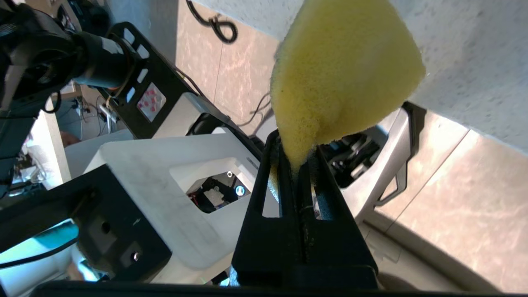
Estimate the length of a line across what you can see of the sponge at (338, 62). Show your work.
True size ≈ 6.2 cm
Edge pixels: (271, 106), (403, 21)
Size in pixels = √((403 - 271)² + (106 - 21)²) = 157 px
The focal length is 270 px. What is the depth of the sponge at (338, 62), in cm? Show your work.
Distance from the camera = focal length × true size / size in pixels = 270 × 6.2 / 157 = 10.7 cm
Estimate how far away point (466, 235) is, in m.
1.122
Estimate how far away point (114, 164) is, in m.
0.219
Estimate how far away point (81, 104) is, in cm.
324.2
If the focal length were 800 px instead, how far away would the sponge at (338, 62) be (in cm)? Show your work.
Distance from the camera = focal length × true size / size in pixels = 800 × 6.2 / 157 = 31.6 cm
